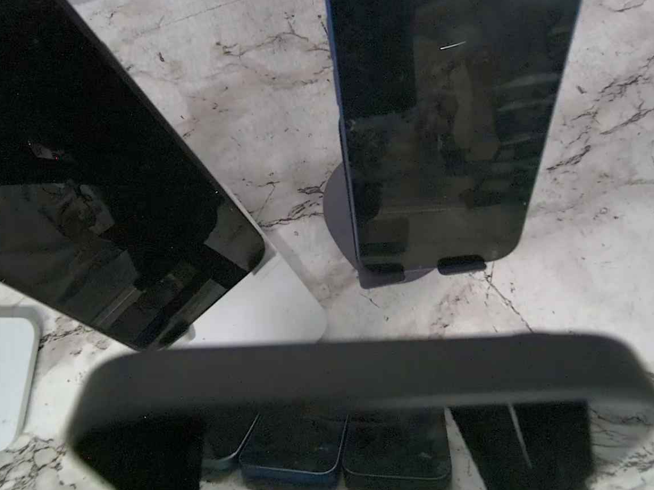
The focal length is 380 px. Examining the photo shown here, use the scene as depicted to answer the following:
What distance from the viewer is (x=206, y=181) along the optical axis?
14.4cm

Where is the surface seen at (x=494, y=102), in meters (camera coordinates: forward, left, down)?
(0.122, -0.054, -0.043)

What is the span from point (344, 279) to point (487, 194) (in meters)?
0.098

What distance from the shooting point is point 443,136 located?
130 millimetres

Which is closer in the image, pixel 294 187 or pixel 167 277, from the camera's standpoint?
pixel 167 277

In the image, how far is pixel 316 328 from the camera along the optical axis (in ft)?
0.691

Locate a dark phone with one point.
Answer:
[398, 451]

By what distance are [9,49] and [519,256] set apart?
230mm

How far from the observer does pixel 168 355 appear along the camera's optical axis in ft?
0.180

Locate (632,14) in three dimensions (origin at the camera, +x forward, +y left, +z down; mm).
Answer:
(243, -200, -142)

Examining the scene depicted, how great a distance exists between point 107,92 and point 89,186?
1.16 inches

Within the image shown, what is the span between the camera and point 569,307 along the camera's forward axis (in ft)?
0.681

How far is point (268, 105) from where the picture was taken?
25.0cm

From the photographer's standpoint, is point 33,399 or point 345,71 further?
point 33,399

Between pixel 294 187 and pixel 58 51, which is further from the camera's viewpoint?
pixel 294 187

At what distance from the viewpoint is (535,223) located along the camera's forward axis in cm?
21.9

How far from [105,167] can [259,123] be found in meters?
0.137

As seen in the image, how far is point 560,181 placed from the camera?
223 millimetres
